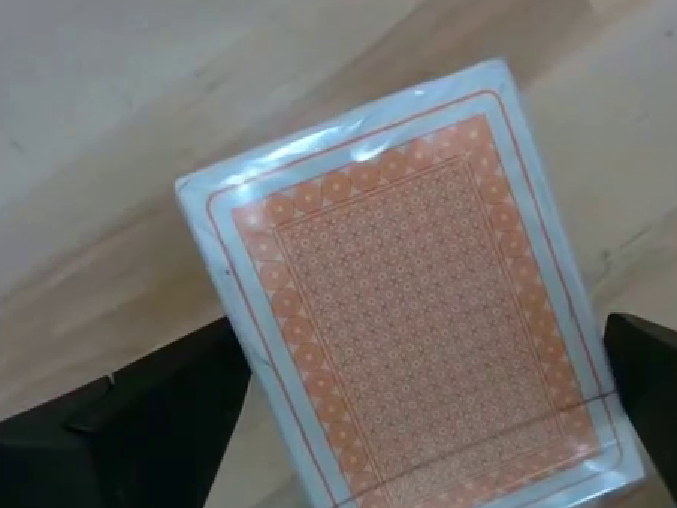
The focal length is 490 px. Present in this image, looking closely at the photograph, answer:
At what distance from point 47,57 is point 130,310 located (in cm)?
5.7

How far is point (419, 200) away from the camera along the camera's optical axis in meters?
0.086

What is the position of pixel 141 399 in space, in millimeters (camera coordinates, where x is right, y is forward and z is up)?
(-27, 70, -20)

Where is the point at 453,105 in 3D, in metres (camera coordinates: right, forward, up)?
(0.021, 0.084, 0.026)

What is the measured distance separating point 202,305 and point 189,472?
0.132 ft

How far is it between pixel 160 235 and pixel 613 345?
0.102 m

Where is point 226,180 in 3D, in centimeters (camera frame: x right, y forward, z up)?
(-1.9, 8.7, 1.3)

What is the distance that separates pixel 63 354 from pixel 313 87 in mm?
82

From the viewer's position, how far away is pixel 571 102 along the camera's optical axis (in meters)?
0.109

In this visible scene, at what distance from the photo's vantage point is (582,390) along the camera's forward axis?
0.294 feet

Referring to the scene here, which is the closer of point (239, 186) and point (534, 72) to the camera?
point (239, 186)

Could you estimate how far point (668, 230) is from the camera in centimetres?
11.1

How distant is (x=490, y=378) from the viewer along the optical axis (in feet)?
0.294

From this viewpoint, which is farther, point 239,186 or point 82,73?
point 82,73

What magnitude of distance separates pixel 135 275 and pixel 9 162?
0.116 feet

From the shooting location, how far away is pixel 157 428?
73 millimetres

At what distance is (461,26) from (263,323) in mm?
79

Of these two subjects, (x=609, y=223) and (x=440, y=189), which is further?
(x=609, y=223)

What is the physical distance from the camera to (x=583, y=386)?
0.089 m

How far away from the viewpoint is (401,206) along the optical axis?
87 millimetres

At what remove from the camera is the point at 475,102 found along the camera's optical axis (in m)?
0.084
